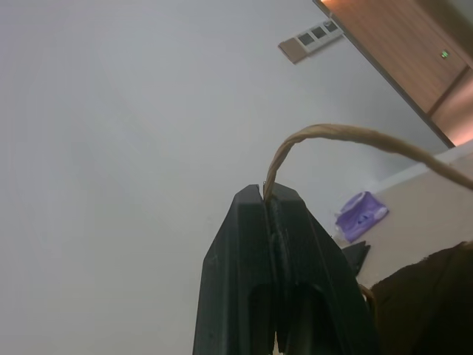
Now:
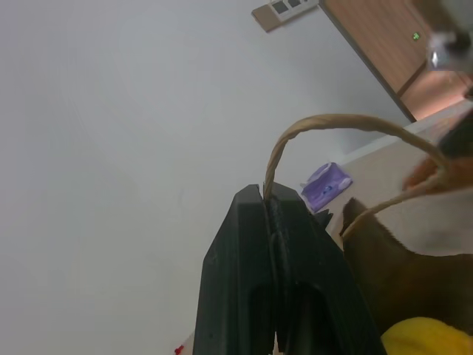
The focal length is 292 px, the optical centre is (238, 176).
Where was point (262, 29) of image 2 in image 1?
[289, 61]
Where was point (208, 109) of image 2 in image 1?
[239, 140]
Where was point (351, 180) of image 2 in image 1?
[387, 209]
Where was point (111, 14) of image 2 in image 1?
[147, 57]
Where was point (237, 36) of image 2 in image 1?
[265, 69]
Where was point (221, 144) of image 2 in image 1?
[252, 175]
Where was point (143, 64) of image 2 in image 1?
[176, 101]
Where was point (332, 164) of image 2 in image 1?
[366, 193]
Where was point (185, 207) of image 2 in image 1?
hidden
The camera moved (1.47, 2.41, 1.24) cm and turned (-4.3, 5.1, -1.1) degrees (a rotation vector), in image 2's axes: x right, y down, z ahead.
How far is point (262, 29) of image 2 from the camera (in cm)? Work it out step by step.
In image 1: (289, 61)
Lens distortion: small
With the camera's turn undone = (289, 61) rotated by (4.3, -5.1, 1.1) degrees = (266, 37)
Disparity in y = 37 - 29 = 8 px, too small to triangulate
Depth ~ 99.2 cm
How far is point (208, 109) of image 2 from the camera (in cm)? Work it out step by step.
In image 1: (239, 140)
Lens distortion: small
With the camera's turn undone = (239, 140) rotated by (4.3, -5.1, 1.1) degrees = (214, 117)
Disparity in y = 117 - 109 = 8 px, too small to triangulate
Depth ~ 82.9 cm
